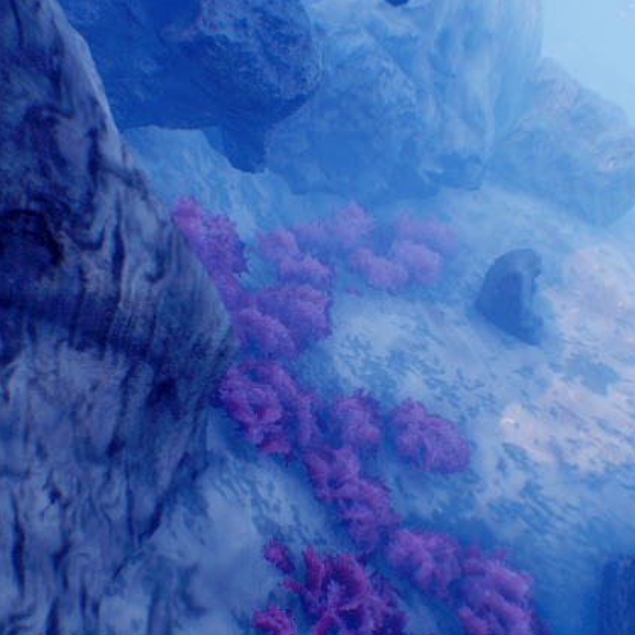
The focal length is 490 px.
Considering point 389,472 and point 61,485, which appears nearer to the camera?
point 61,485

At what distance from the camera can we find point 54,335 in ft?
10.8

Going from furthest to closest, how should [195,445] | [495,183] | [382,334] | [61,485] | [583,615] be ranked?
1. [495,183]
2. [382,334]
3. [583,615]
4. [195,445]
5. [61,485]

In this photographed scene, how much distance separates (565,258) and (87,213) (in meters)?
13.6

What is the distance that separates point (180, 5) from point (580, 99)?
14457 mm

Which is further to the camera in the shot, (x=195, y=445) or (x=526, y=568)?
(x=526, y=568)

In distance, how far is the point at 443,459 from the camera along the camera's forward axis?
8650 millimetres

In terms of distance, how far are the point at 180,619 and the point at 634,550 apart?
25.3 feet

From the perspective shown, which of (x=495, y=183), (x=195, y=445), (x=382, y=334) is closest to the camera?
(x=195, y=445)

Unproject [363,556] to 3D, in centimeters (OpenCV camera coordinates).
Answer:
(58, 303, 584)

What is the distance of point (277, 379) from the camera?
7.31 m

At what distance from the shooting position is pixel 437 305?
12.0 metres

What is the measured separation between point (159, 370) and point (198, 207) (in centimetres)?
524

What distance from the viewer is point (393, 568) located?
21.4ft

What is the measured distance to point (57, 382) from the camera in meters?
3.31

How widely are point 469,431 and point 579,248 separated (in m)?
7.94

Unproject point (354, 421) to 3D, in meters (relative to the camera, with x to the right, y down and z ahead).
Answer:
(0.61, 1.76, 8.02)

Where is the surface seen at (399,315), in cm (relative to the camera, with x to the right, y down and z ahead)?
(187, 2, 1119)

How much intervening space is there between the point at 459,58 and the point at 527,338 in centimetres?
866

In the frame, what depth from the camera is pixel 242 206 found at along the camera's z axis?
11530mm

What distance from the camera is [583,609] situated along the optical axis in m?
6.95

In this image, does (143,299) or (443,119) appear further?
(443,119)

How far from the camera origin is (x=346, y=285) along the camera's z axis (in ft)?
36.7
